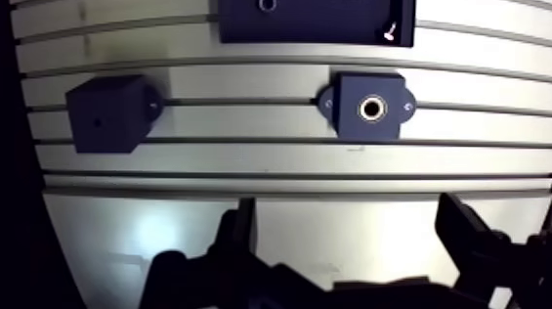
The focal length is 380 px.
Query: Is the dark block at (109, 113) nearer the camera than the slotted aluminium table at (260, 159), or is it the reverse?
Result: The dark block.
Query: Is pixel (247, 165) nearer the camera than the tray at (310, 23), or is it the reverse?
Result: The tray at (310, 23).
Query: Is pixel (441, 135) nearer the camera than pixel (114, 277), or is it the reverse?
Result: Pixel (441, 135).
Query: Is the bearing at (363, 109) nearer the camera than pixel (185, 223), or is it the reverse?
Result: The bearing at (363, 109).
